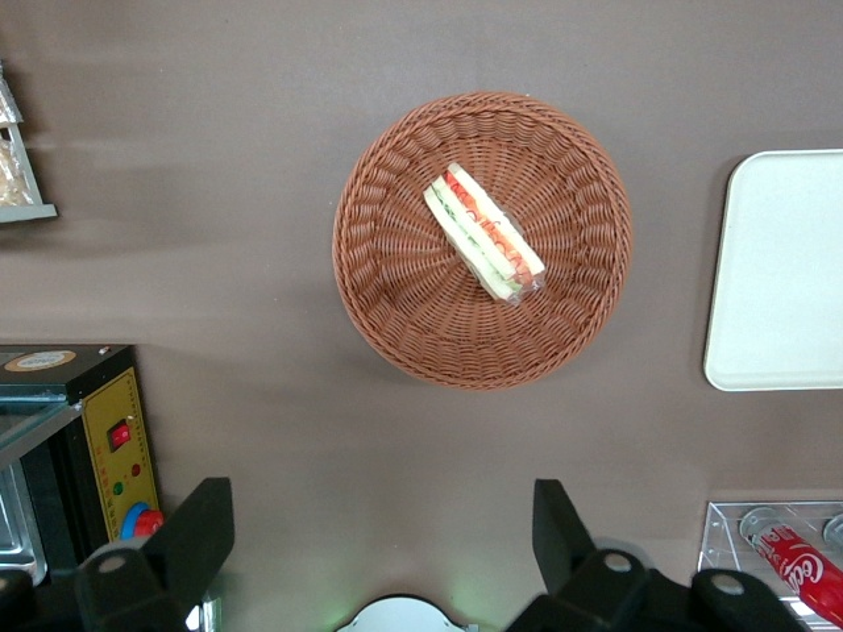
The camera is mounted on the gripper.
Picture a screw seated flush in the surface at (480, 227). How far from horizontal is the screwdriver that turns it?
approximately 47 deg

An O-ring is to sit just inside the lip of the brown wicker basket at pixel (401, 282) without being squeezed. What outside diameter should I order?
approximately 27.4 cm

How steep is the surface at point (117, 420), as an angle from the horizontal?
approximately 89 deg

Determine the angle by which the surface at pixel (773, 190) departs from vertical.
approximately 90 deg

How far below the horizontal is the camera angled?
approximately 74 deg

